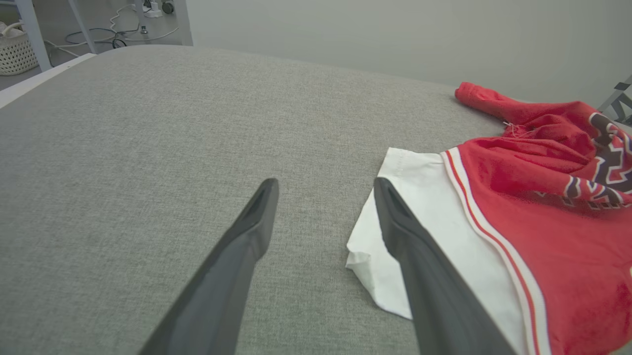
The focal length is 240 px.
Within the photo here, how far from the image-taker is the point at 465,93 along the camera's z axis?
32.5cm

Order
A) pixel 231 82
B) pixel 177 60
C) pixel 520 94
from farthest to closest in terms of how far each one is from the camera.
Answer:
pixel 520 94 → pixel 177 60 → pixel 231 82

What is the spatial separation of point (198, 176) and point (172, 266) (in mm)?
68

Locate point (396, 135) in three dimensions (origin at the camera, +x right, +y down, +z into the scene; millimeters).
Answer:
(85, -35, 252)

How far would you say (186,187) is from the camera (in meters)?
0.176

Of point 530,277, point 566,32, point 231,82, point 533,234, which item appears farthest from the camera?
point 566,32

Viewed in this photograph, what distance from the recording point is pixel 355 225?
0.169 m

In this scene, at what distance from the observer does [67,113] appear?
0.222 metres

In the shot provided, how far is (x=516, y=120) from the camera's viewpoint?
29.3 centimetres

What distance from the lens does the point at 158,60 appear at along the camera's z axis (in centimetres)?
31.6

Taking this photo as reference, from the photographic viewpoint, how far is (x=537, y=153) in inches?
8.59

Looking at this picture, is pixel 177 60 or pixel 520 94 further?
pixel 520 94

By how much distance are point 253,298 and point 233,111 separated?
0.178 metres

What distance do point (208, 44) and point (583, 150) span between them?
0.721 meters

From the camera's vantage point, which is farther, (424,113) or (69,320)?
(424,113)

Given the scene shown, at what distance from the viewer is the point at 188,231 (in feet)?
0.507

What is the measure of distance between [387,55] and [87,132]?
60.6 cm

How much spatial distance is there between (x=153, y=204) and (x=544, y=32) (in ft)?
2.716

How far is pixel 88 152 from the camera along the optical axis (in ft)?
0.619

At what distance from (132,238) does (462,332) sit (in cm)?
17.5

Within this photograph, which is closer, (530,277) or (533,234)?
(530,277)

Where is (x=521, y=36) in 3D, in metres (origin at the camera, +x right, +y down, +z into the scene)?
(0.488, -0.316, 0.547)

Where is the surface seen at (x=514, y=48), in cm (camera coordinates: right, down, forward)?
(48.8, -29.6, 56.7)
